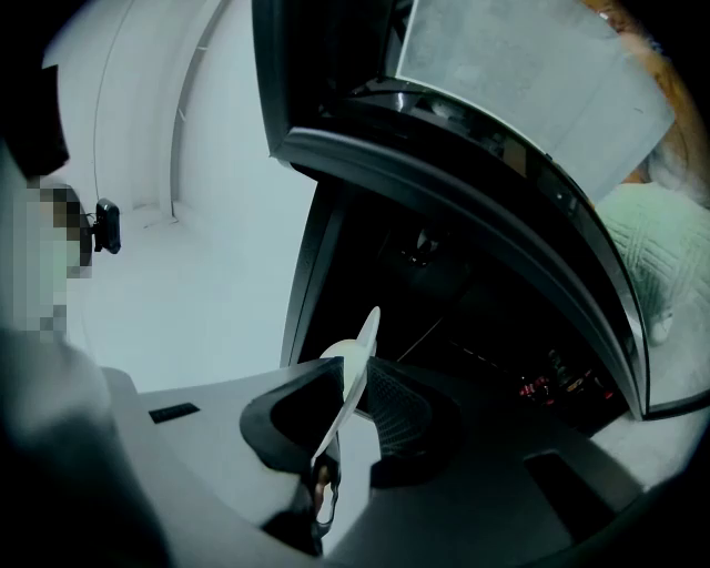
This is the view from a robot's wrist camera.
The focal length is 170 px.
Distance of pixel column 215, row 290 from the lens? ~0.689 m.
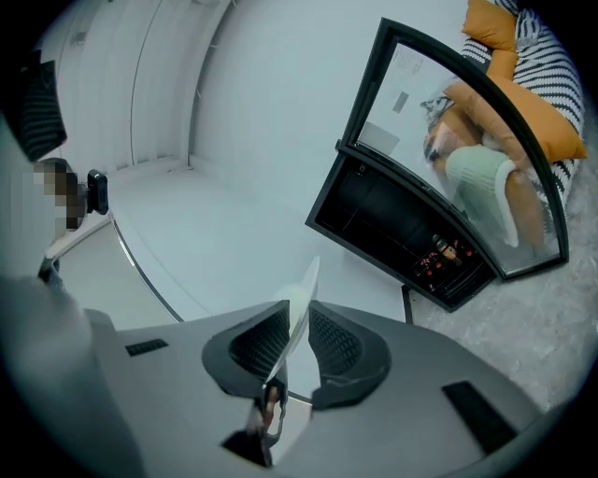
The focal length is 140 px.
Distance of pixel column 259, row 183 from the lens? ~1.111 m.
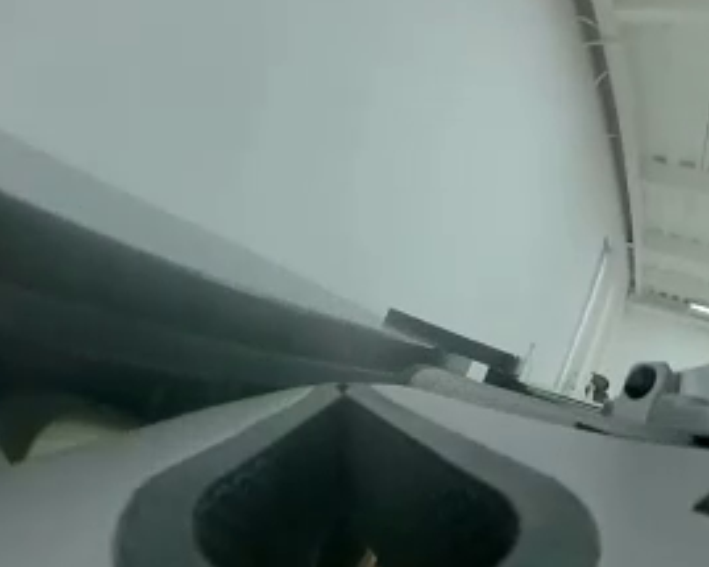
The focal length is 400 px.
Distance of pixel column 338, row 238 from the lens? ~0.757 m.
